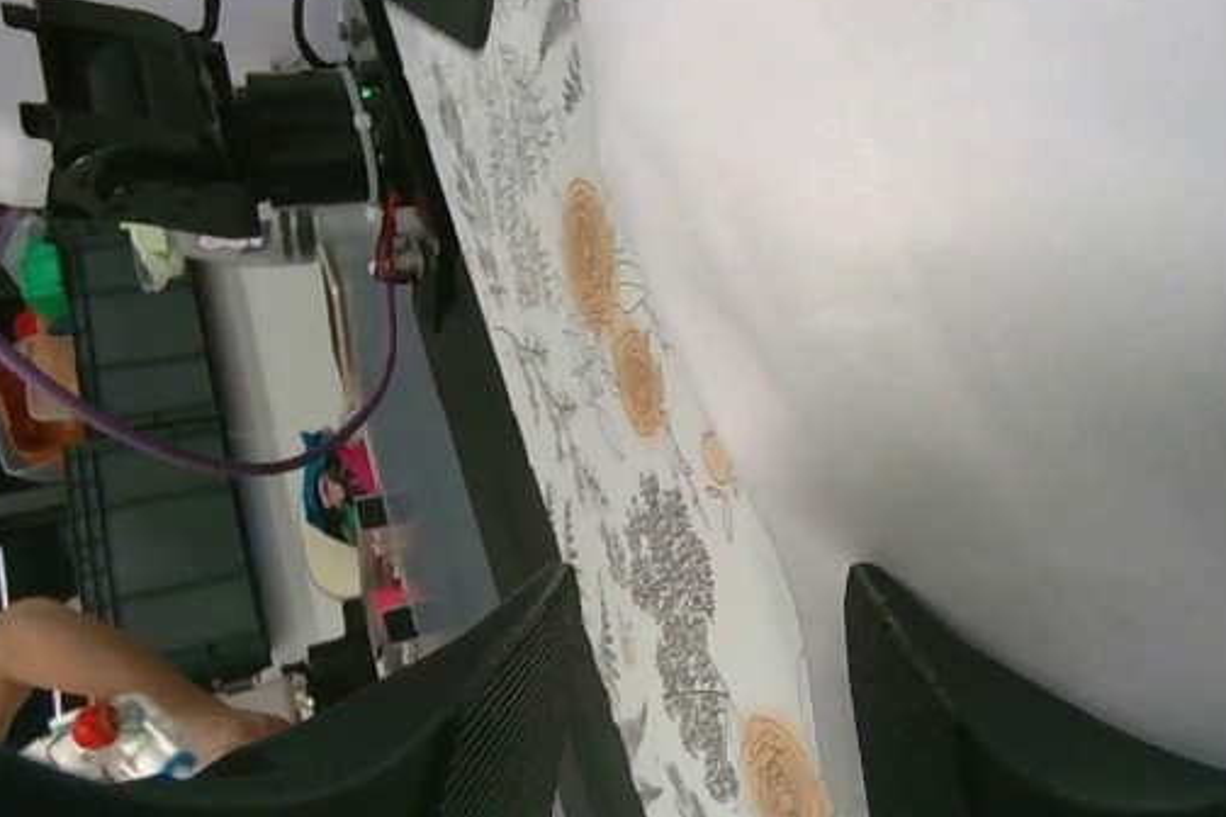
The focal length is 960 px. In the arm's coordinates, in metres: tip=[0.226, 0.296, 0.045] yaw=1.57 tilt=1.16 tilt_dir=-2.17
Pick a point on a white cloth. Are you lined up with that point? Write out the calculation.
White cloth: at (1054, 195)
Spot straight below the gripper: (808, 560)
Error right in the image ~ 0.046 m
Error up in the image ~ 0.061 m
Image right, in the arm's axes = (cos(yaw), sin(yaw)) = (cos(1.57), sin(1.57)) = (0.001, 1.000)
Image up, in the arm's axes = (-sin(yaw), cos(yaw)) = (-1.000, 0.001)
Move = error right * image right + error up * image up = 0.046 * (0.001, 1.000) + 0.061 * (-1.000, 0.001) = (-0.061, 0.046) m
Goal = tip + move = (0.226, 0.296) + (-0.061, 0.046) = (0.165, 0.342) m
Distance to move = sqrt((-0.061)**2 + 0.046**2) = 0.076 m
Lined up (within 0.02 m)? 0.076 >= 0.02, so no
